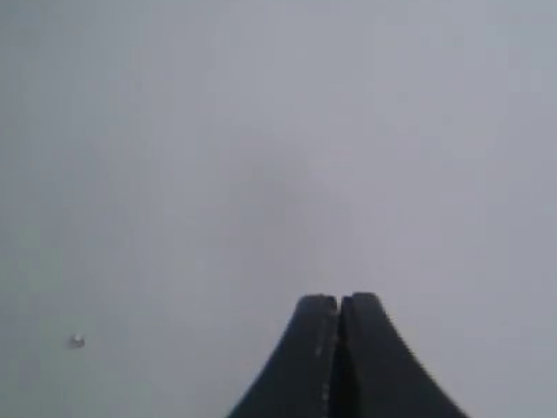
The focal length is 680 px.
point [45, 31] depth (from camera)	70 cm
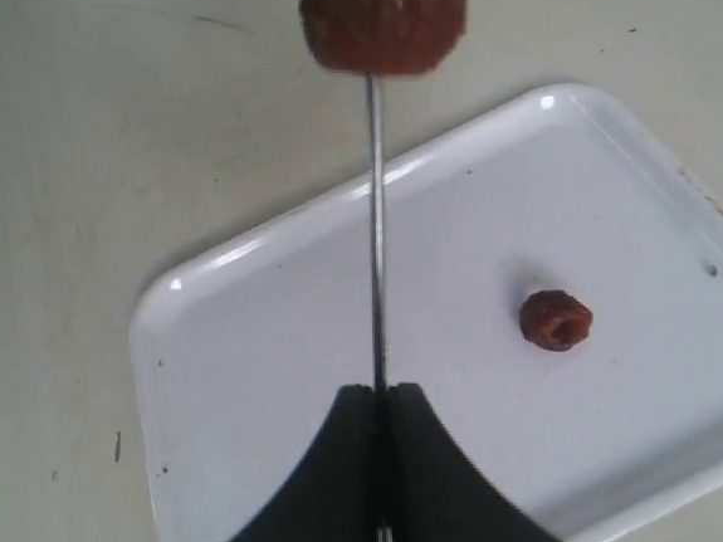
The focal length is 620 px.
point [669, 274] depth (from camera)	25 cm
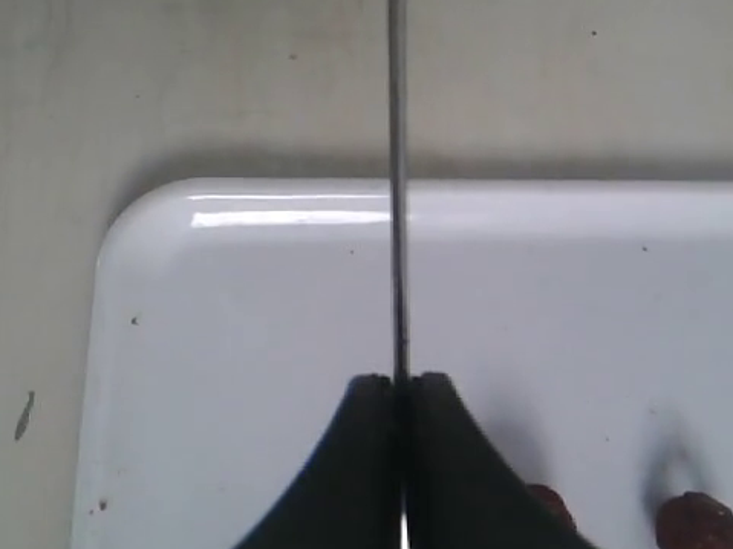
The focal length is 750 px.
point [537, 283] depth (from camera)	26 cm
